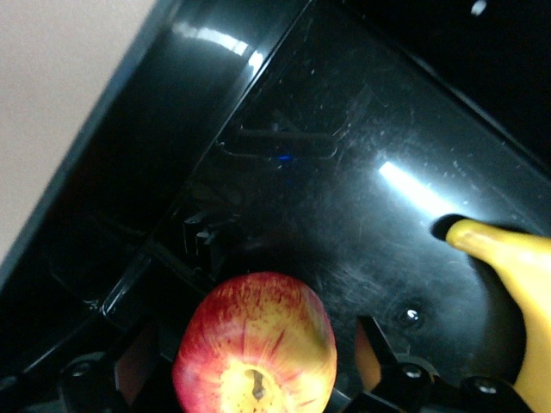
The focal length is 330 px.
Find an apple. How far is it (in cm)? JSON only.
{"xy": [256, 353], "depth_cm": 12.1}
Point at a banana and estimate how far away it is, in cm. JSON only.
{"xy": [519, 257], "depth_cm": 16.2}
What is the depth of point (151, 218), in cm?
17.6
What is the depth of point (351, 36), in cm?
16.6
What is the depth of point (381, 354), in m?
0.119
